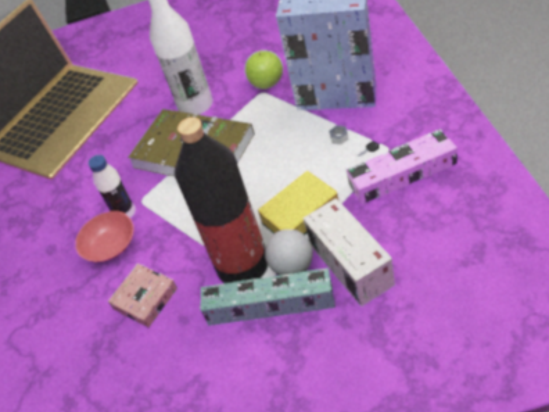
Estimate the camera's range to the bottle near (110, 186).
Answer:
roughly 113 cm
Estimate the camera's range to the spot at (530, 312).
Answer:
roughly 95 cm
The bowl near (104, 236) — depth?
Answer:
roughly 118 cm
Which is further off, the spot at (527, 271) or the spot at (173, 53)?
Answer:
the spot at (173, 53)
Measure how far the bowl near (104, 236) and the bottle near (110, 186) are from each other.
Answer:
roughly 10 cm
